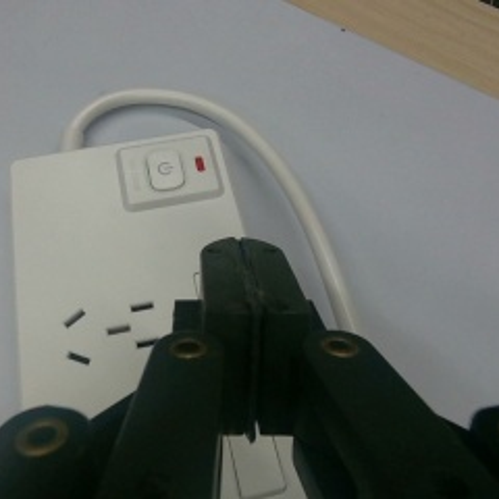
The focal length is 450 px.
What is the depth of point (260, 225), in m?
0.20
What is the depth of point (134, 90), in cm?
21.3
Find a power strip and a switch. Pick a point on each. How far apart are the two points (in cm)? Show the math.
Power strip: at (123, 204), depth ≈ 17.0 cm
Switch: at (165, 161), depth ≈ 17.5 cm
Gap across the image ≈ 2.3 cm
Depth gap = 17.5 − 17.0 = 0.5 cm
Distance = √(gap across the image² + depth gap²) = √(2.3² + 0.5²) = 2.4 cm
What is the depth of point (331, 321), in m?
0.18
